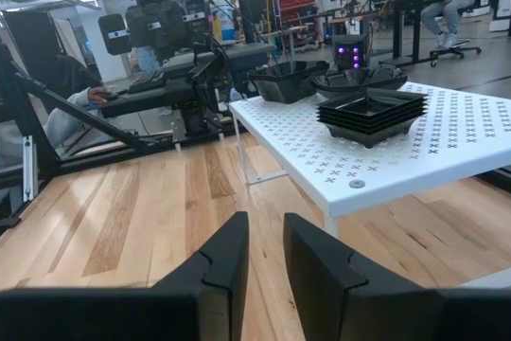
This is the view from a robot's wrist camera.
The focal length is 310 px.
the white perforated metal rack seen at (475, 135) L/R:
Right.
